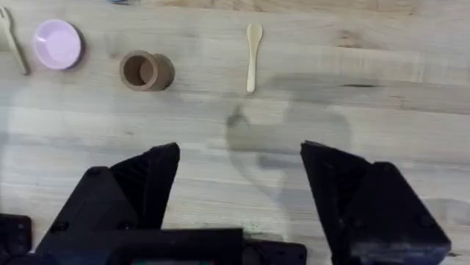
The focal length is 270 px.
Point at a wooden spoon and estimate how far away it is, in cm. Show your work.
Position in the image: (255, 29)
Edges: (254, 23), (254, 89)
Apparent size = 89 - 23 = 66 px
Physical size ~ 10.3 cm
Distance from the camera = focal length * physical size / apparent size = 270 * 10.3 / 66 = 42.1 cm
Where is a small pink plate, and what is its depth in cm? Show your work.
Position in the image: (57, 43)
Edges: (57, 20), (57, 69)
Apparent size = 69 - 20 = 49 px
Physical size ~ 7.8 cm
Distance from the camera = focal length * physical size / apparent size = 270 * 7.8 / 49 = 43.0 cm
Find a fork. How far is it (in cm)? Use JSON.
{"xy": [7, 25], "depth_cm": 44.6}
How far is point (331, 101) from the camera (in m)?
0.44
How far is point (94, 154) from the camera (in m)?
0.47
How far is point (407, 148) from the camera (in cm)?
43.9
